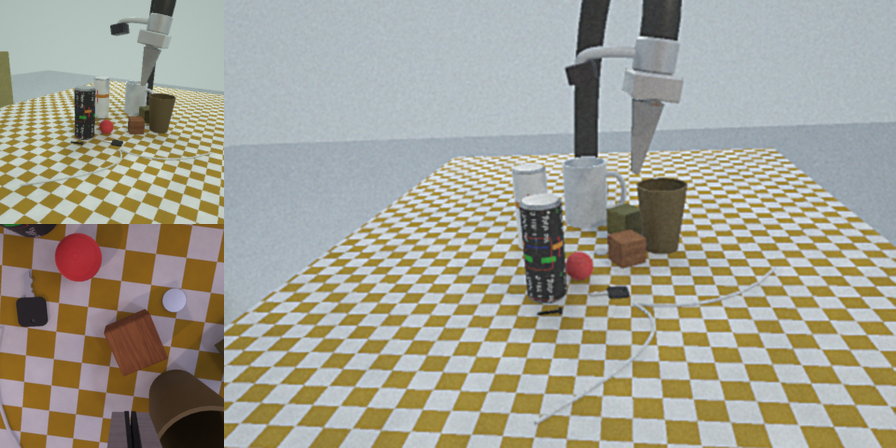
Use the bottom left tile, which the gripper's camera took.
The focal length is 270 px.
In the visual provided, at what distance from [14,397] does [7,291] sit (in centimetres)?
10.8

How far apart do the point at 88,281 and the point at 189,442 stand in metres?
0.171

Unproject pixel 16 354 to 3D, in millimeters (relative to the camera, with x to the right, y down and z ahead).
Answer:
(-95, 18, 273)

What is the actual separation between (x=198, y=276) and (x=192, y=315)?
1.42 inches

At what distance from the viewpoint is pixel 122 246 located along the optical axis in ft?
0.820

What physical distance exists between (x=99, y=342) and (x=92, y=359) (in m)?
0.019

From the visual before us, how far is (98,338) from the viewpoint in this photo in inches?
10.55

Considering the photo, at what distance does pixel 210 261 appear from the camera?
0.825 ft

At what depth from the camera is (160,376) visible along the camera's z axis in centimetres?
26.6

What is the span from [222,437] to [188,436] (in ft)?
0.114

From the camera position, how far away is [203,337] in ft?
0.872

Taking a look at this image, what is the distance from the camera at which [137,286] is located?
0.844 feet

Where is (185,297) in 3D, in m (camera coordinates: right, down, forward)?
(0.069, -0.036, 0.256)

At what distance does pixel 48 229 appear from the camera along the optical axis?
0.771 ft

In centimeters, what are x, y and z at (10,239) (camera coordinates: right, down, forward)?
(-9.3, -8.8, 25.1)

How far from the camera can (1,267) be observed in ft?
0.839

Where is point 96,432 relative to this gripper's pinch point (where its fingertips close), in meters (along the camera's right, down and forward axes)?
(-0.024, 0.061, 0.154)

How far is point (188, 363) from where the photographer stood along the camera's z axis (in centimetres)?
27.1

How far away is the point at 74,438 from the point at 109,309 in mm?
142
